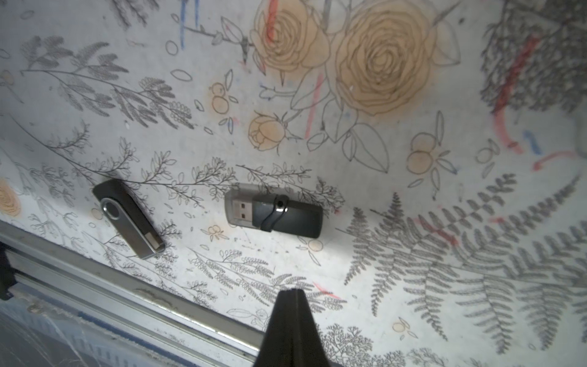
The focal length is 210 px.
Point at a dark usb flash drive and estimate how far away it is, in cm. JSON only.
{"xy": [266, 212], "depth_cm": 11.0}
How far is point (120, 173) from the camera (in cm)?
13.3
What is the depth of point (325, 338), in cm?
14.7
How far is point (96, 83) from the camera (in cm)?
11.4
